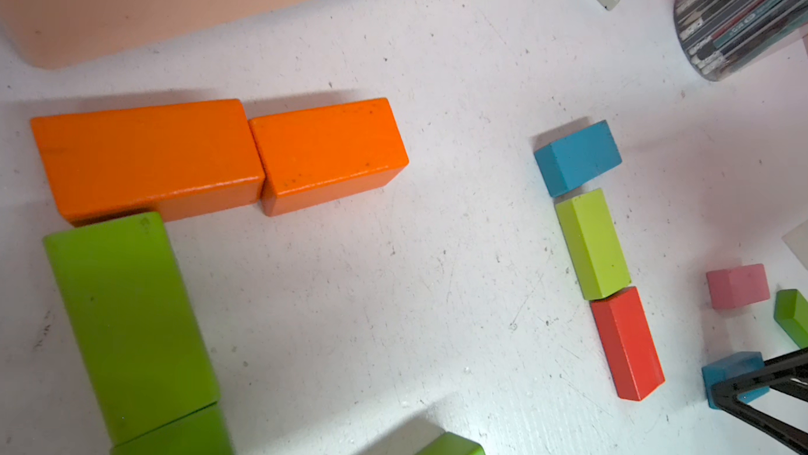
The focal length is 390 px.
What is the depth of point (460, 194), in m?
0.209
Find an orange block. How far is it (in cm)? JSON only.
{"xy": [172, 161], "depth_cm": 12.6}
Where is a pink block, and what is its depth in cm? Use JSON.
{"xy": [739, 287], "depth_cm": 30.0}
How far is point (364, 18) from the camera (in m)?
0.197
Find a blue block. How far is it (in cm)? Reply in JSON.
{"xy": [580, 156], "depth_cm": 23.7}
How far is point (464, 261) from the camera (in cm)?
20.5
